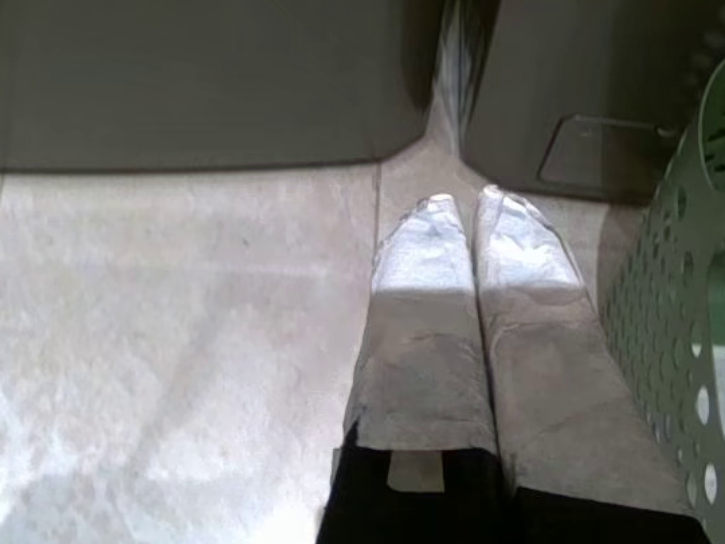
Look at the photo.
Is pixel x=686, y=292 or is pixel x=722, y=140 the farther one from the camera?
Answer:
Pixel x=722, y=140
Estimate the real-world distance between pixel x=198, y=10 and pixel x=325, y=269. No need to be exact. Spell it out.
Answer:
Twenty-six centimetres
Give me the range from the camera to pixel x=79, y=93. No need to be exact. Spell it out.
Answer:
Sixty-five centimetres
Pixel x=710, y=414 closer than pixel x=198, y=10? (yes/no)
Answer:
Yes
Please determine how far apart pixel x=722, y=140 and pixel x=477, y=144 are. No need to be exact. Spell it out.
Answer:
Twenty-two centimetres
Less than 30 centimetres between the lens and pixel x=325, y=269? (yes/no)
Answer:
No
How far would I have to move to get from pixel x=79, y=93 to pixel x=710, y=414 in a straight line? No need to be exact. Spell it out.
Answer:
Forty-nine centimetres
